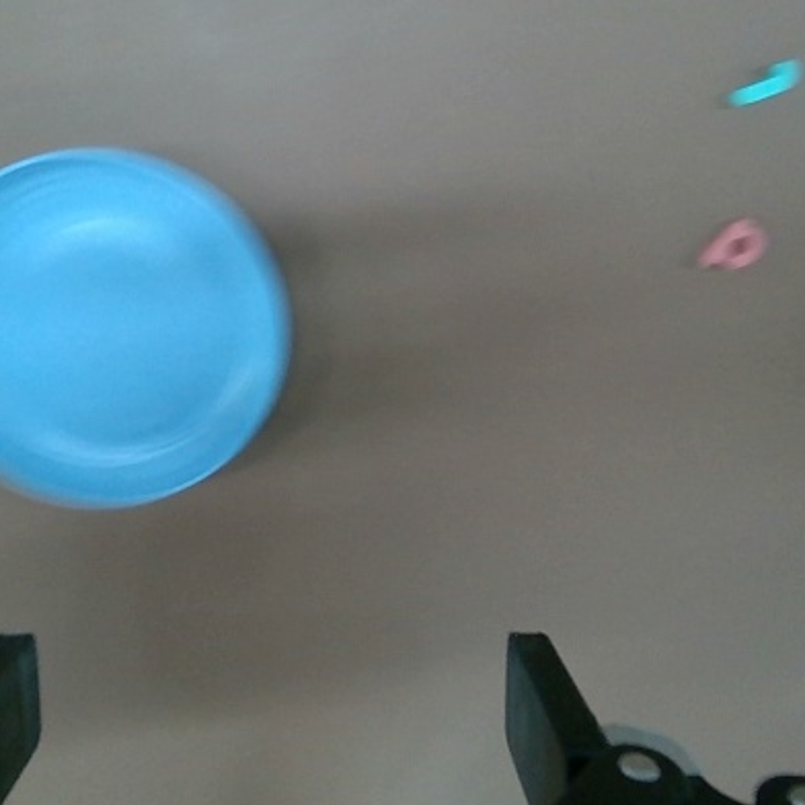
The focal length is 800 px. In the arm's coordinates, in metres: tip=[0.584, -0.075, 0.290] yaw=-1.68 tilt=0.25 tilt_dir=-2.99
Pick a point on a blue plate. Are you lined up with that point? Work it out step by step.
Blue plate: at (97, 321)
Spot straight below the gripper: (269, 299)
Gap right in the picture ≈ -0.096 m
Gap up in the picture ≈ -0.013 m
Picture right, in the arm's axes = (cos(yaw), sin(yaw)) = (cos(-1.68), sin(-1.68)) = (-0.109, -0.994)
Picture up, in the arm's axes = (-sin(yaw), cos(yaw)) = (0.994, -0.109)
Move = gap right * picture right + gap up * picture up = -0.096 * (-0.109, -0.994) + (-0.013) * (0.994, -0.109) = (-0.002, 0.097) m
Target = tip + move = (0.584, -0.075) + (-0.002, 0.097) = (0.582, 0.022) m
Length of the move = sqrt((-0.002)^2 + 0.097^2) = 0.097 m
Lined up (within 0.02 m)? 0.097 >= 0.02, so no
